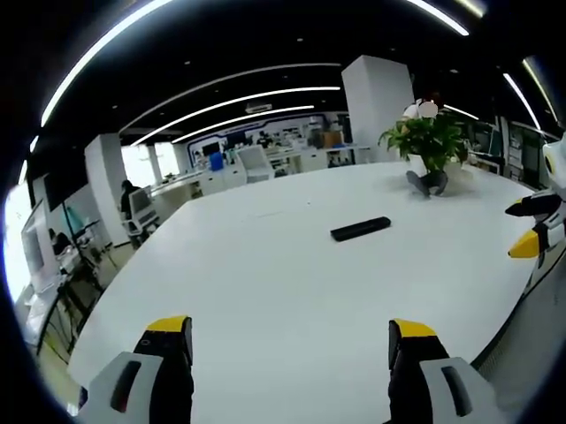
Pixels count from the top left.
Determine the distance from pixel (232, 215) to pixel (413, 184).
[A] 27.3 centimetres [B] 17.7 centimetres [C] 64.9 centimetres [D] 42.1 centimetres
[C] 64.9 centimetres
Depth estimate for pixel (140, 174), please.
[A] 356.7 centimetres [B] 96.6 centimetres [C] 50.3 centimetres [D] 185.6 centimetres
[A] 356.7 centimetres
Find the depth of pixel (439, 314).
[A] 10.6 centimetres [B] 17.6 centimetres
[B] 17.6 centimetres
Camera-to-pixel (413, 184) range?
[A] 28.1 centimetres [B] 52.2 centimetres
[B] 52.2 centimetres
